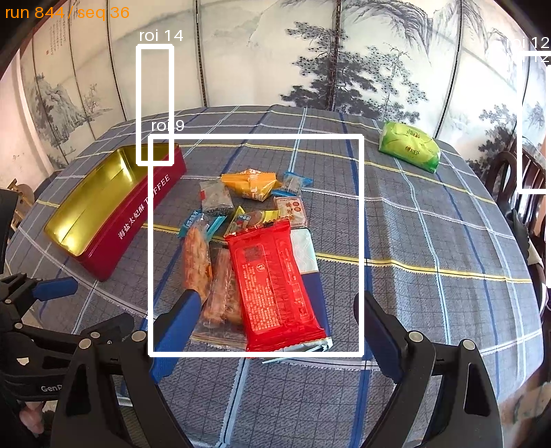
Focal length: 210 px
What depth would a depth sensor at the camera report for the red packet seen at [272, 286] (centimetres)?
Roughly 16.3 cm.

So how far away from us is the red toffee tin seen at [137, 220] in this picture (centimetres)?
Roughly 23.5 cm.

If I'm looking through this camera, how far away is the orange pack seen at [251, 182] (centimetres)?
Roughly 25.3 cm.

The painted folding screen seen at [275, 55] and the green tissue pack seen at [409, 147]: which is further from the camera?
The painted folding screen.

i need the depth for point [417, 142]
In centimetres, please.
Roughly 33.2 cm.

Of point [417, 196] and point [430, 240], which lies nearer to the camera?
Point [430, 240].

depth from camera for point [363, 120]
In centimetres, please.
Roughly 50.8 cm.

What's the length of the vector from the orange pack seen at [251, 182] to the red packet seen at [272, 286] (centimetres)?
Roughly 14.0 cm.

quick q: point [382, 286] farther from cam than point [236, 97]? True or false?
False.

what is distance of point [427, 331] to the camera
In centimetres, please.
Roughly 15.8 cm.

